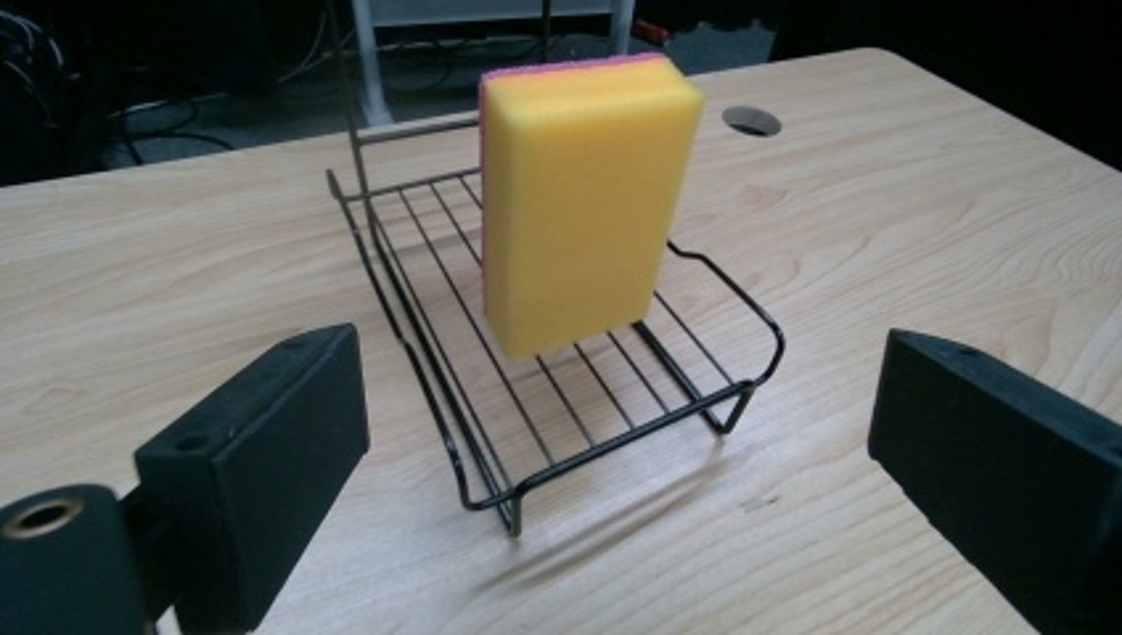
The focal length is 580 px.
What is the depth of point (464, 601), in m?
0.21
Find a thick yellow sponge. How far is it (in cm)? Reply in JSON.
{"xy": [591, 123], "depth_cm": 17.4}
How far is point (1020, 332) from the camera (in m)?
0.33
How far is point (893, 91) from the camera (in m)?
0.54
